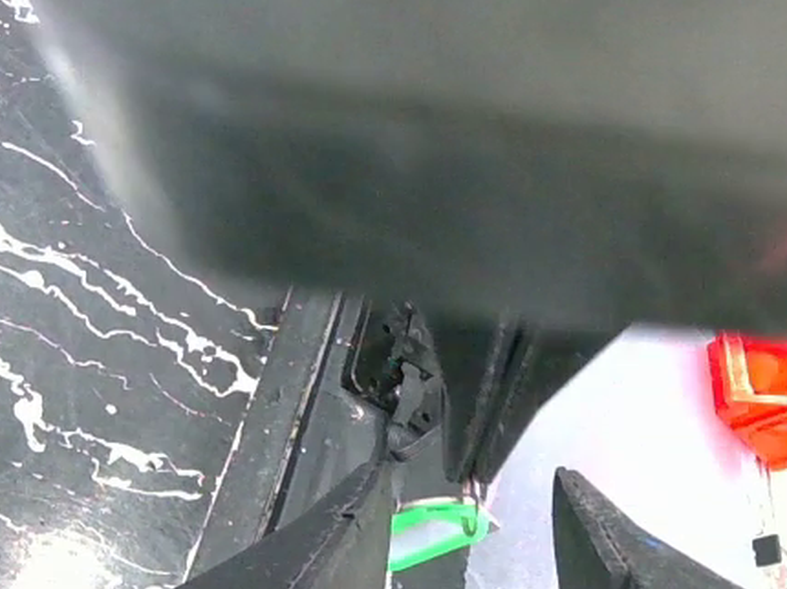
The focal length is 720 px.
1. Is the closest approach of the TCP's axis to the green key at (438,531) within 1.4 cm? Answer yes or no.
no
